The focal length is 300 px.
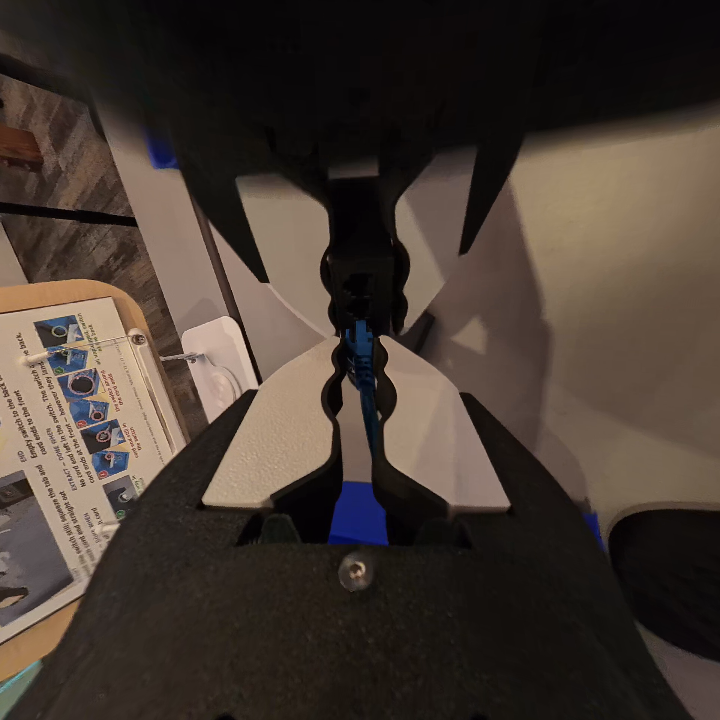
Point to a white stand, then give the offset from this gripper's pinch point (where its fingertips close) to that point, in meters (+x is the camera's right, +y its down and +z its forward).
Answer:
(218, 362), offset (-0.231, 0.012, 0.349)

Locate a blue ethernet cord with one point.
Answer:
(368, 413)

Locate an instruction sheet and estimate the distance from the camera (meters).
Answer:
(78, 389), 0.307 meters

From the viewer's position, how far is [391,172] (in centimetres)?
9.8

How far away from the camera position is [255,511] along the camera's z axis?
62 mm

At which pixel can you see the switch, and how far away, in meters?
(364, 288), 0.124 meters

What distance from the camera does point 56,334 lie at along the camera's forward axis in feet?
0.988

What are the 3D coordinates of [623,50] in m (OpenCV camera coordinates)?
(0.076, -0.089, 0.087)

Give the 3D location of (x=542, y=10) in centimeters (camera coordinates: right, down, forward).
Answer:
(4.1, -7.8, 6.7)

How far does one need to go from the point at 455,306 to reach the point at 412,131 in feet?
0.712

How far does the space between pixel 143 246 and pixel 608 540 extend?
227.3 cm

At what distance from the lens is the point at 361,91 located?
71 mm

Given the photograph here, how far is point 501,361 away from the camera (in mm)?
277

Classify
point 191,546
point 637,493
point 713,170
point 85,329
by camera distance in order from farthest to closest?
point 85,329 → point 637,493 → point 713,170 → point 191,546

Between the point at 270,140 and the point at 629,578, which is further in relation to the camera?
the point at 629,578

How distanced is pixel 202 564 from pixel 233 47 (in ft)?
0.323

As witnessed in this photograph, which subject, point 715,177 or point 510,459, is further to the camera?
point 715,177

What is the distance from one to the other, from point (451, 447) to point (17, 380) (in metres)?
0.403

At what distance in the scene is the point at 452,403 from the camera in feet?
0.300

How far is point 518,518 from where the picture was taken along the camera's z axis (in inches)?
2.43

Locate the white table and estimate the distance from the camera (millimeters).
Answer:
(623, 311), 226 millimeters

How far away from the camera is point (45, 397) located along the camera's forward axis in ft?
0.965
